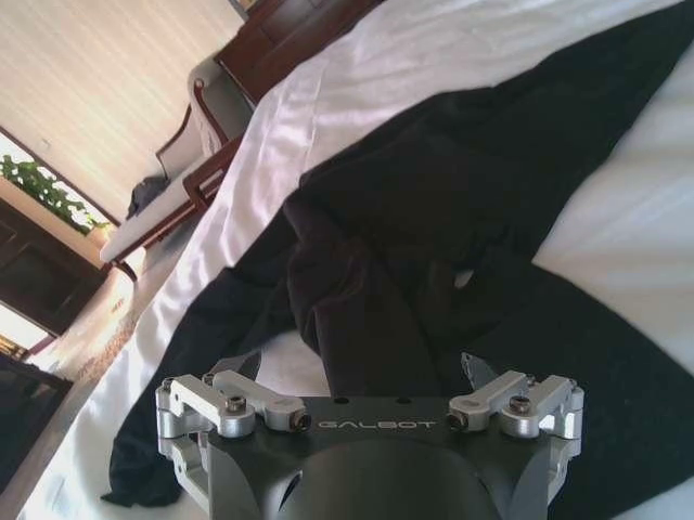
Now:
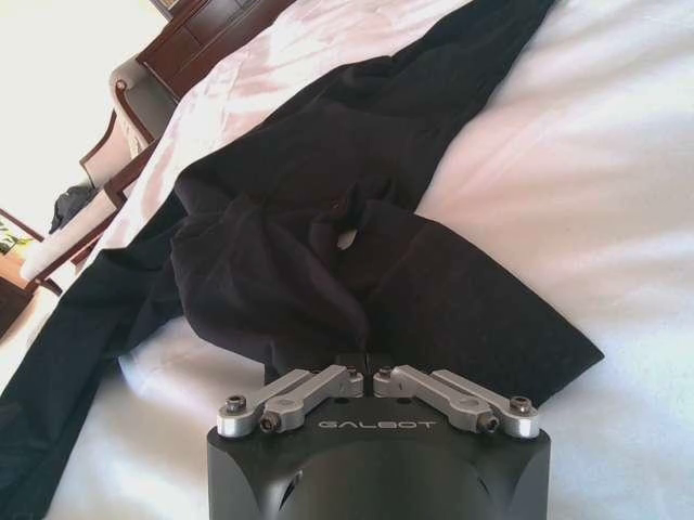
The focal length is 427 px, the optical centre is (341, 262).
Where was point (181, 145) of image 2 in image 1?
[266, 152]
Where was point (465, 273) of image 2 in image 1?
[600, 336]
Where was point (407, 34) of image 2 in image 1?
[511, 64]
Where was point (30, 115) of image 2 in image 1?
[116, 109]
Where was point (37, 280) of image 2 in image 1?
[113, 262]
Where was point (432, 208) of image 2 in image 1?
[552, 258]
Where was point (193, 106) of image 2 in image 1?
[274, 111]
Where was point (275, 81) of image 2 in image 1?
[365, 98]
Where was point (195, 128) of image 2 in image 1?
[280, 136]
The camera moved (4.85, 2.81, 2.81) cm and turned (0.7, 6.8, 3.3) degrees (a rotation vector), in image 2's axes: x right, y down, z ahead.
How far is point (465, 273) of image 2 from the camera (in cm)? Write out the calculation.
In image 1: (600, 336)
Lens distortion: small
Without the rotation = (600, 336) rotated by (-0.7, -6.8, -3.3) degrees = (539, 324)
Shift in x = 539 - 465 = 74 px
Pixels from centre = 539 - 341 = 198 px
Depth = (focal length * move right - pixels from centre * move ahead) / shift = (427 * 4.85 - 198 * 2.81) / 74 = (2070.95 - 556.38) / 74 = 1514.57 / 74 = 20.5 cm
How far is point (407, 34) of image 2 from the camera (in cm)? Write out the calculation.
In image 1: (511, 64)
Lens distortion: small
Without the rotation = (511, 64) rotated by (-0.7, -6.8, -3.3) degrees = (443, 70)
Shift in x = 443 - 407 = 36 px
Pixels from centre = 443 - 341 = 102 px
Depth = (focal length * move right - pixels from centre * move ahead) / shift = (427 * 4.85 - 102 * 2.81) / 36 = (2070.95 - 286.62) / 36 = 1784.33 / 36 = 49.6 cm
